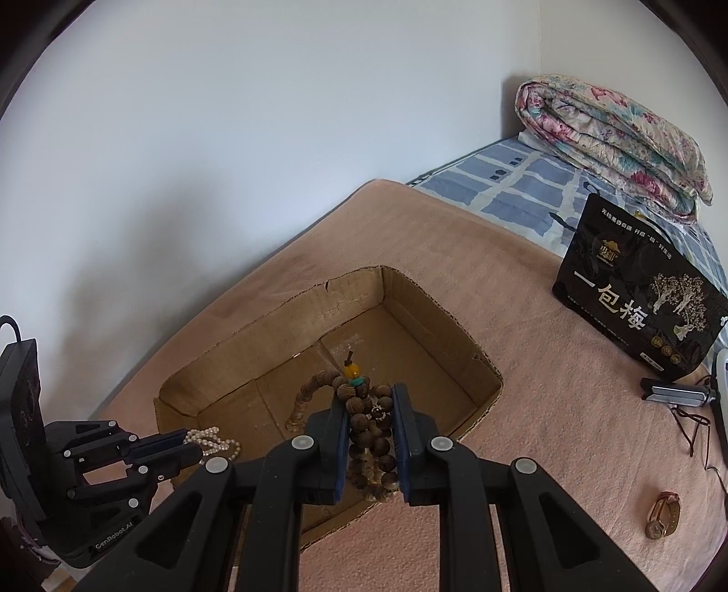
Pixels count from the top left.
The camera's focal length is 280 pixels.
1. How far apart are the spot at pixel (376, 425) and the spot at pixel (224, 204) in real space, point to point?
A: 6.2 in B: 13.1 in
B: 13.1 in
2. Find the real distance, not the image one, between the spot at pixel (558, 196) and the spot at pixel (451, 530).
A: 43.3 in B: 16.6 in C: 26.8 in
C: 26.8 in
3. dist the spot at pixel (424, 550) to the spot at pixel (436, 493)?
A: 13.4 in B: 6.8 in C: 3.5 in D: 1.8 in
B: 6.8 in
